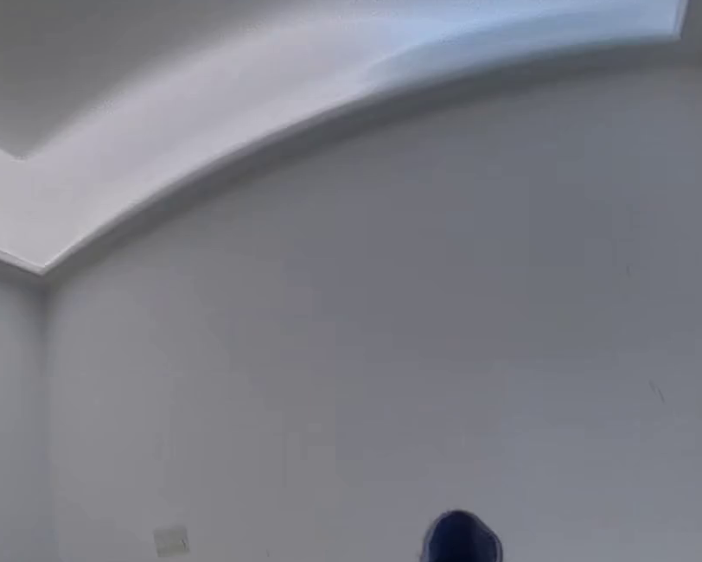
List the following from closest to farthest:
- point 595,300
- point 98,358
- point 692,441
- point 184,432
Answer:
point 692,441 → point 595,300 → point 184,432 → point 98,358

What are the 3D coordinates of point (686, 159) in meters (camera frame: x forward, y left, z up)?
(1.509, -1.160, 0.527)

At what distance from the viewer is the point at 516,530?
4.145 ft

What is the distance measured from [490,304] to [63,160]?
80.94 inches

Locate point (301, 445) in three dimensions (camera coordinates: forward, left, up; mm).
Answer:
(1611, 178, -553)

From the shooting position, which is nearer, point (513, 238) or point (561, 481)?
point (561, 481)

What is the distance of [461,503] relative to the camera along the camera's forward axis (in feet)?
4.438

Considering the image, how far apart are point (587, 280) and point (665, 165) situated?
565mm

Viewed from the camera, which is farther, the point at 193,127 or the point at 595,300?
the point at 193,127

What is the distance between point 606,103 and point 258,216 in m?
1.428

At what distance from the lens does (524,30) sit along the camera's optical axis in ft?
6.078

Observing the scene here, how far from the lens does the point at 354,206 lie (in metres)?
1.882

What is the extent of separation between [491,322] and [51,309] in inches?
88.65

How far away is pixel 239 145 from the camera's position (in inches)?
80.38

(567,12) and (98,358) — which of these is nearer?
(567,12)

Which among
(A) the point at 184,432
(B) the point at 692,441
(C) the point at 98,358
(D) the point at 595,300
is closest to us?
(B) the point at 692,441

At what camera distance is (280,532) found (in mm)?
1525

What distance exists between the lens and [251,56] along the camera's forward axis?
6.429 feet

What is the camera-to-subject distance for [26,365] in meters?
2.205

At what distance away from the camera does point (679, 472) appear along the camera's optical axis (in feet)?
3.776

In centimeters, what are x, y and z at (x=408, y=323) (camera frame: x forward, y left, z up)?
(163.1, -19.0, -14.1)

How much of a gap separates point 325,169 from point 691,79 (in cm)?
152.7

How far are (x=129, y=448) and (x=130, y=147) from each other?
1.379 meters
